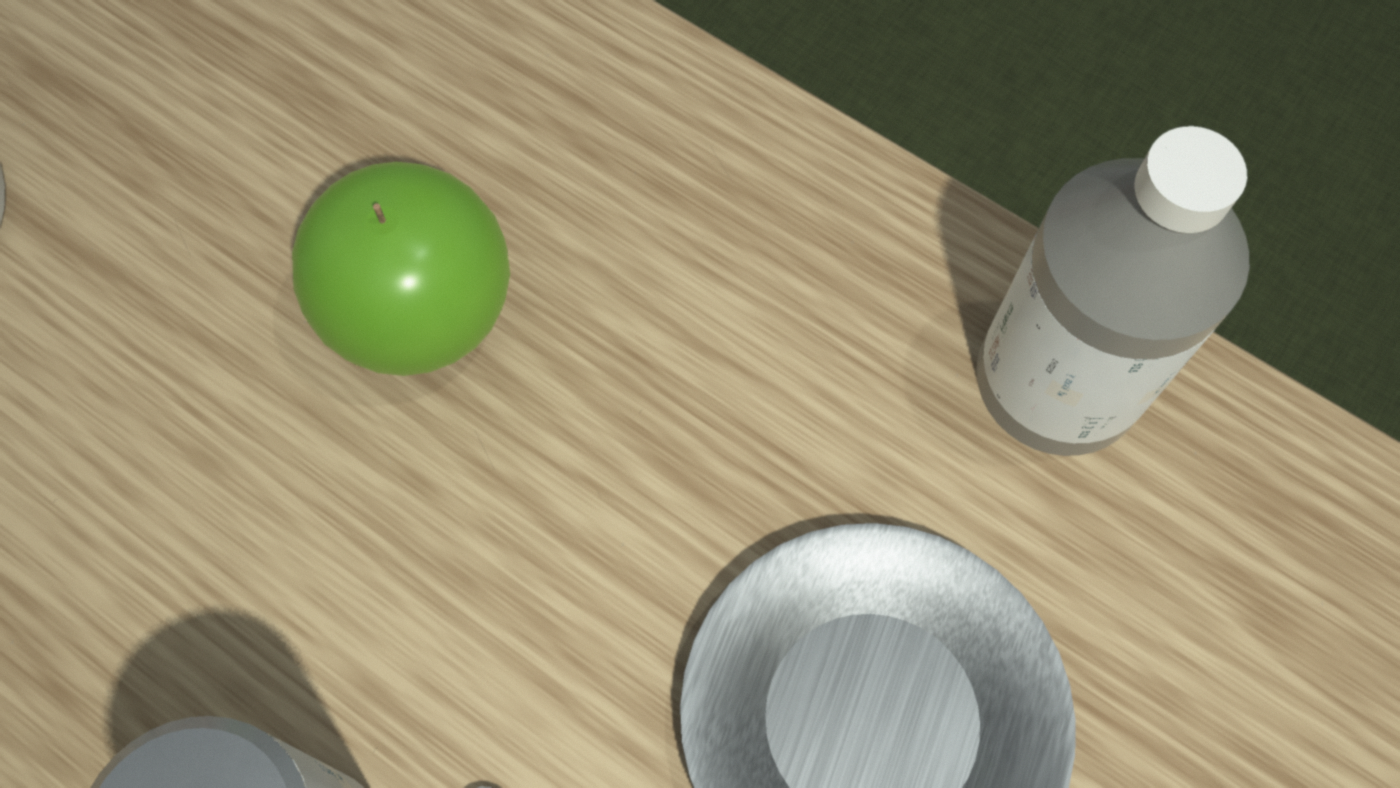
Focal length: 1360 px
The distance from the camera to the bottle at (x=1117, y=293) is 440 millimetres.
The distance from the camera to the surface at (x=711, y=677) is 499 millimetres.
The distance from the camera to the surface at (x=921, y=318) is 572 millimetres.
The distance from the camera to the surface at (x=957, y=675) is 512 millimetres.
The distance from the camera to the surface at (x=1149, y=582) is 530 millimetres.
The distance from the camera to the surface at (x=405, y=248) is 497 millimetres.
Relative to the camera, the surface at (x=892, y=663) sits at a depth of 513 millimetres.
